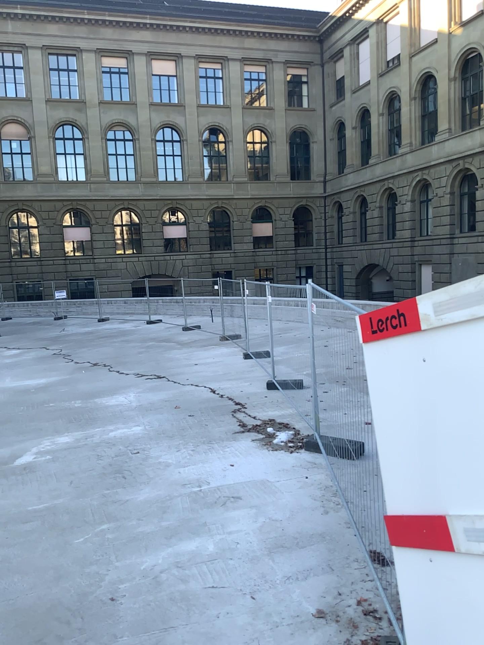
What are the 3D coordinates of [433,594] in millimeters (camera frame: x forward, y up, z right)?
(2359, -1236, 852)

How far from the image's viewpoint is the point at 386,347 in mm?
2588

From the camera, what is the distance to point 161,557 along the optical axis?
4.18 m

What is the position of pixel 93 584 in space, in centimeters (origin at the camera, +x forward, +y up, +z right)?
(388, -196, -107)

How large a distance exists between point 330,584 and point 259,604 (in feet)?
1.78

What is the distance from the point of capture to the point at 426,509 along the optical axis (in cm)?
237

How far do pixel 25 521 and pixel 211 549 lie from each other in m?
1.75

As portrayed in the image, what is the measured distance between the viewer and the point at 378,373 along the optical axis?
268 cm

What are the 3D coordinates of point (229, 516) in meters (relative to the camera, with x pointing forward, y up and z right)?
(4.74, -1.79, -0.10)

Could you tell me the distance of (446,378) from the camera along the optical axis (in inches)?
87.0

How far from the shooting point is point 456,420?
85.4 inches

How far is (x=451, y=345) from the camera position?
7.16 feet

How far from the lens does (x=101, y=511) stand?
488 cm

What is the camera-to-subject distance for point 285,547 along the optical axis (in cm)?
427
